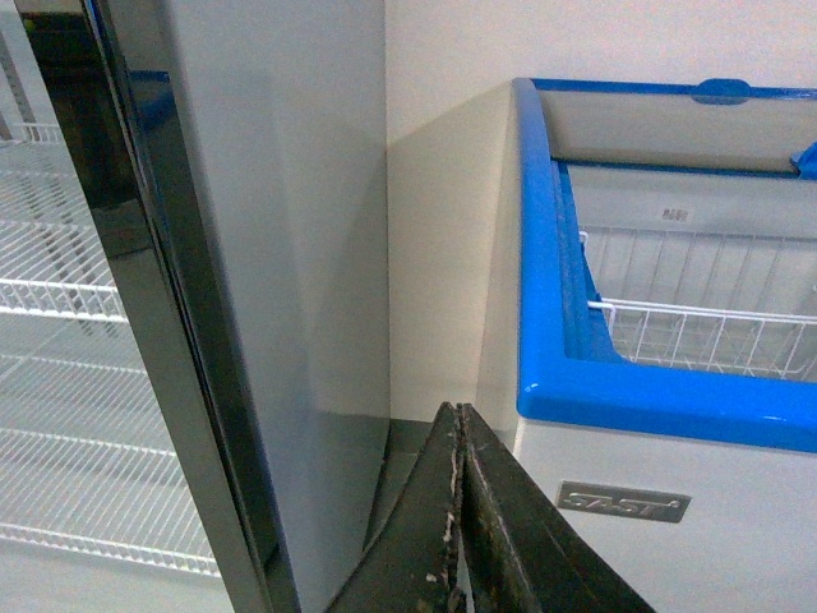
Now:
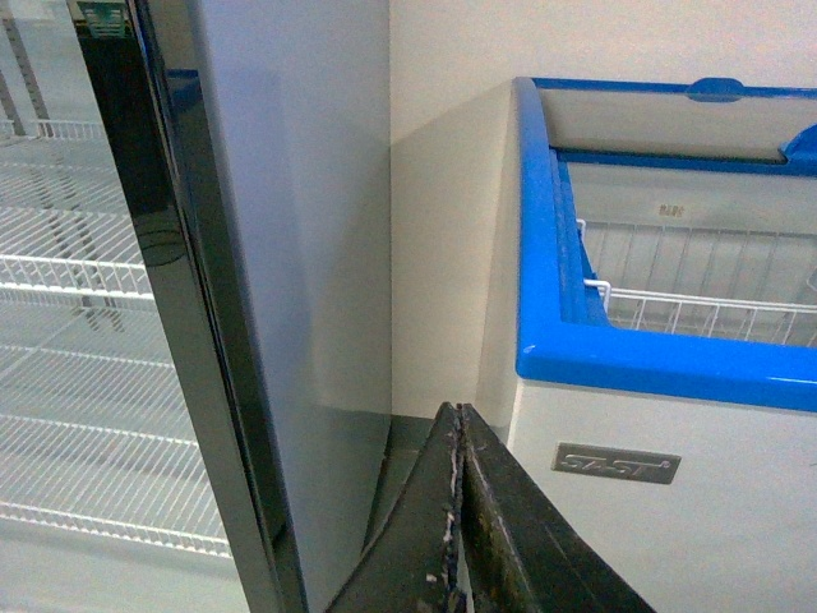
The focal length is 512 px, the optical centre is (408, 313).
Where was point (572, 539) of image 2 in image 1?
on the gripper
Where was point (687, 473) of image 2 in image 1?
[697, 513]
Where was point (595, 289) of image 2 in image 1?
[599, 311]
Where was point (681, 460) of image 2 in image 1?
[690, 500]
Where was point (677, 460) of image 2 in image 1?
[686, 500]
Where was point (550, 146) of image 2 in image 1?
[552, 156]
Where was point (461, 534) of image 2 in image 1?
on the gripper
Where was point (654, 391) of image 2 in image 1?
[664, 432]
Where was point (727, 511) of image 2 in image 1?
[740, 551]
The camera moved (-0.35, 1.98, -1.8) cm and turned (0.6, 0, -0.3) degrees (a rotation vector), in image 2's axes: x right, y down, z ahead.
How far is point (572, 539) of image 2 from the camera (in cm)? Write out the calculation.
Match in image 1: it moves with the camera, so can't triangulate
Depth ≈ 6.6 cm
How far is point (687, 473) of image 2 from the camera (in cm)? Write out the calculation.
Match in image 1: (697, 513)
Lens distortion: small
Corrected for the turn = (697, 513) rotated by (-0.6, 0, 0.3) degrees = (697, 521)
Shift in y = 521 - 473 = 48 px
Pixels from centre = 521 - 313 = 208 px
Depth = (focal length × move down - pixels from centre × move ahead) / shift = (512 × 1.98 - 208 × (-1.8)) / 48 = (1013.76 - (-374.4)) / 48 = 1388.16 / 48 = 28.9 cm
